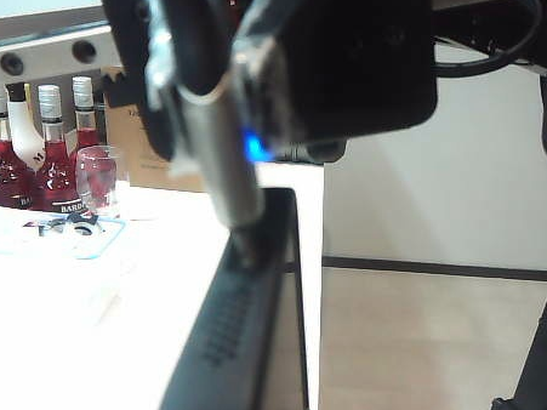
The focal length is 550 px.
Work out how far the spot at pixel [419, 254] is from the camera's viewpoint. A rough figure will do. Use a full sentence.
The camera is separated from the spot at pixel [419, 254] by 8 ft.
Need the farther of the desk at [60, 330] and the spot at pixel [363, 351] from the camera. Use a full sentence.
Looking at the desk at [60, 330] and the spot at pixel [363, 351], the one further back is the spot at pixel [363, 351].
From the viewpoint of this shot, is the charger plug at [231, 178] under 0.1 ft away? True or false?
false
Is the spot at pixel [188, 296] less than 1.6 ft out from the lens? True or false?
false
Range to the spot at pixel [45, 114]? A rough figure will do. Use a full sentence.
Along the camera's viewing axis, the spot at pixel [45, 114] is 3 ft out.
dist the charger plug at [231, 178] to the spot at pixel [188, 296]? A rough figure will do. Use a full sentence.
The direct distance between the charger plug at [231, 178] and the spot at pixel [188, 296] works out to 3 ft.
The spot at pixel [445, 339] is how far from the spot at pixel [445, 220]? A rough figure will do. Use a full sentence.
The real-world distance between the spot at pixel [445, 220] and the spot at pixel [445, 339] is approximately 2 ft.
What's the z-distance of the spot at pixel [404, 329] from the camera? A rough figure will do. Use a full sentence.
Measured from the camera, the spot at pixel [404, 329] is 7 ft away.
